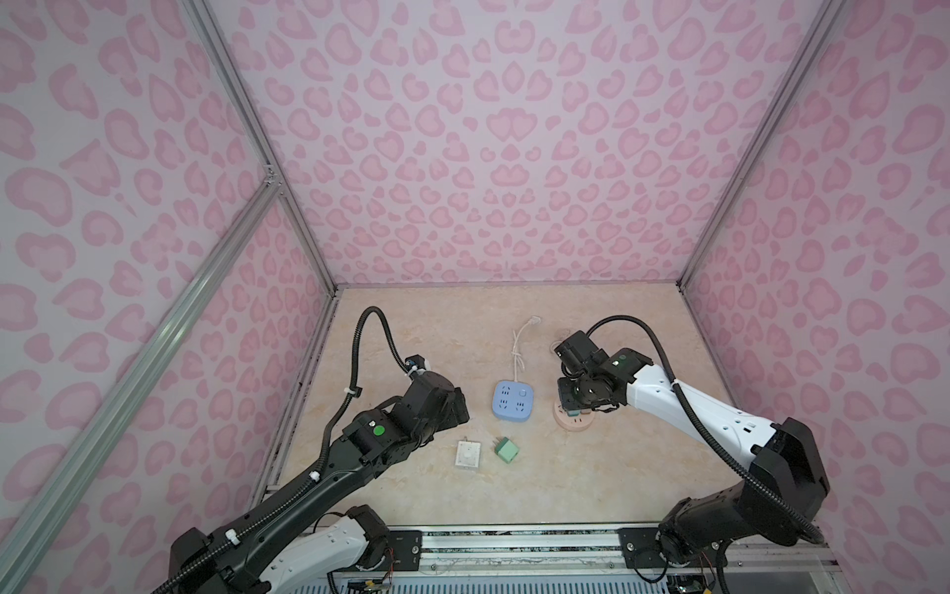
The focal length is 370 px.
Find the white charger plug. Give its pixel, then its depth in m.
(467, 452), 0.853 m
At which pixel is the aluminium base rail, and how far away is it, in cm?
(539, 554), 75.9 cm
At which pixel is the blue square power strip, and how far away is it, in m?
(514, 400), 0.935 m
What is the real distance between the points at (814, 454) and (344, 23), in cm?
105.6
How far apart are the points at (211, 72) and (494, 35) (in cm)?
57.8
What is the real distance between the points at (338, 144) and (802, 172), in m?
1.07
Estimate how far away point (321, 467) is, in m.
0.48
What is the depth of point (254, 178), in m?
0.89
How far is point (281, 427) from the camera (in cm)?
97.4
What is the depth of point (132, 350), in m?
0.60
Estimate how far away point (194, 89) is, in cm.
71.0
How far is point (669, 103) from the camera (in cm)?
84.9
